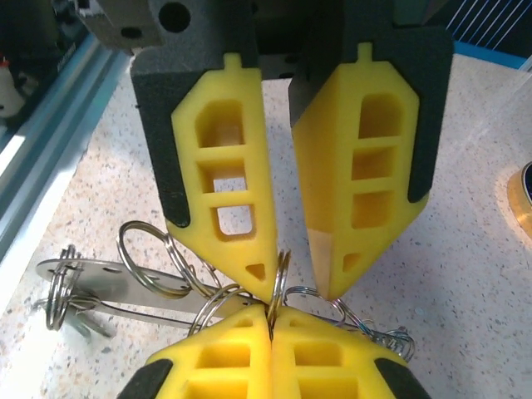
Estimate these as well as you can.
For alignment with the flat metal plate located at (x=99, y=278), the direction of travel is left.
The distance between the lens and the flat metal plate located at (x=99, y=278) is 135 mm.
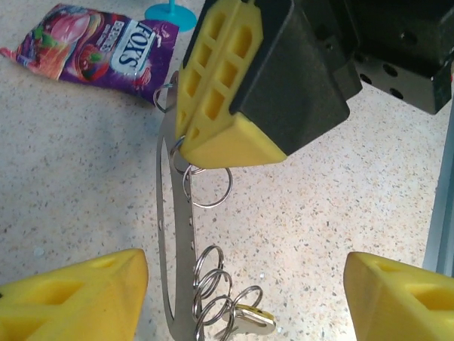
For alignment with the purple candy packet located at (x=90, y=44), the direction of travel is left.
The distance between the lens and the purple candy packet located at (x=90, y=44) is 321 mm.
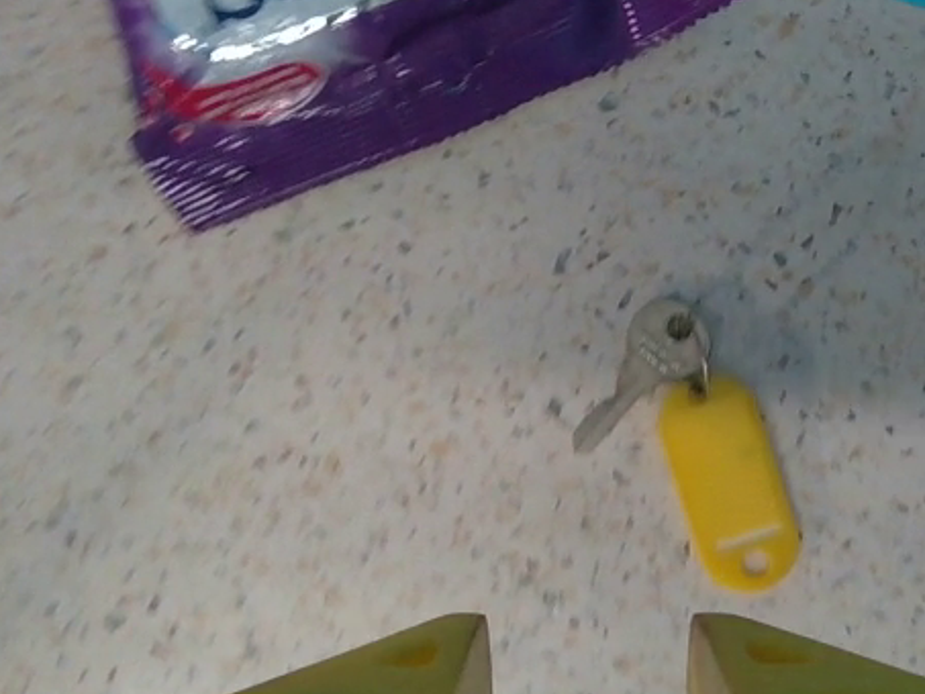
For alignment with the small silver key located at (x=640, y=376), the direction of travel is right.
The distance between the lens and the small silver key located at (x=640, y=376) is 175 mm.
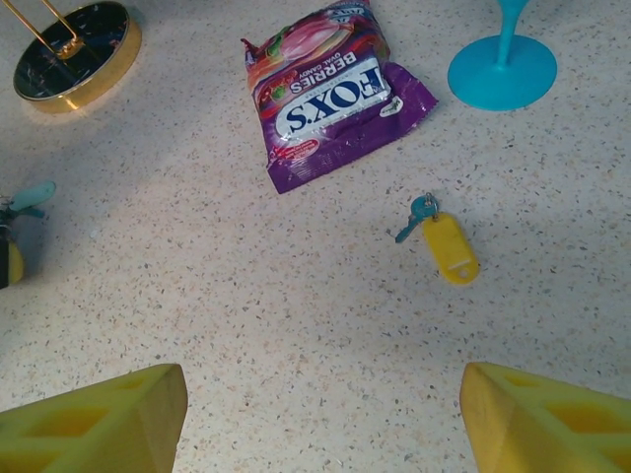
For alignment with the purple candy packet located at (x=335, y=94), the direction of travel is right.
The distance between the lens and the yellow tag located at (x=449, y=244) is 241 mm.
